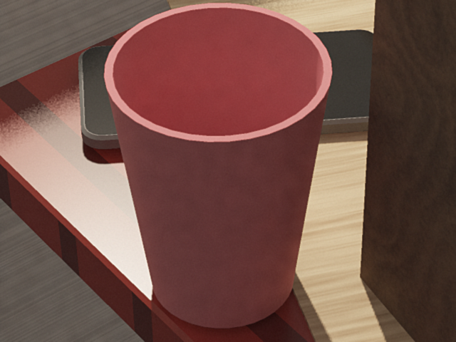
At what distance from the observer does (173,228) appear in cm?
61.0

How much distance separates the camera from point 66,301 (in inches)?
50.08

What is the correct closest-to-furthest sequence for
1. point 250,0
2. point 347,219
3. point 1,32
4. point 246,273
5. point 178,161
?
point 178,161 → point 246,273 → point 347,219 → point 250,0 → point 1,32

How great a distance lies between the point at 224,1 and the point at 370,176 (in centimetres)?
21.5

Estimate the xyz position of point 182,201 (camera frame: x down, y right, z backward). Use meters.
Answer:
(0.011, -0.017, -0.596)

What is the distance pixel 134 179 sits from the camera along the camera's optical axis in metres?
0.610

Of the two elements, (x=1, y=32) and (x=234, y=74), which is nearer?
(x=234, y=74)

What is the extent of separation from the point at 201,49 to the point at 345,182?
109 millimetres

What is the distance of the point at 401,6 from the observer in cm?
56.3

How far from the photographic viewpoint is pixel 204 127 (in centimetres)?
65.9

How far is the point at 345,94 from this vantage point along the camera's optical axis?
74.6 cm

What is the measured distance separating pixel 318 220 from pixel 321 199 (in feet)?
0.043

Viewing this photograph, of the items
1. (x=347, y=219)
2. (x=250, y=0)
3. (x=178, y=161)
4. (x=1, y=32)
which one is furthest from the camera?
(x=1, y=32)

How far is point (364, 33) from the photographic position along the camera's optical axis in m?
0.781

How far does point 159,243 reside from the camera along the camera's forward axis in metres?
0.623

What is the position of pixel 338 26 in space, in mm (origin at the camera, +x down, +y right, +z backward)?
(-70, 54, -800)

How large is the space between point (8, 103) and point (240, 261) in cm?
18.9

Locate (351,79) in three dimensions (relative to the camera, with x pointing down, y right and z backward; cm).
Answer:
(-4.2, 5.7, -75.4)

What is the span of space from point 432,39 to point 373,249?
0.123 meters

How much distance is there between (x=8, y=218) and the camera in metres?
1.181

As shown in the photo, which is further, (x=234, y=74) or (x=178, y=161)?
(x=234, y=74)

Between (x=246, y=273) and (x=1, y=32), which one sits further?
(x=1, y=32)

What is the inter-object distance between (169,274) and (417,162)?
0.110 meters
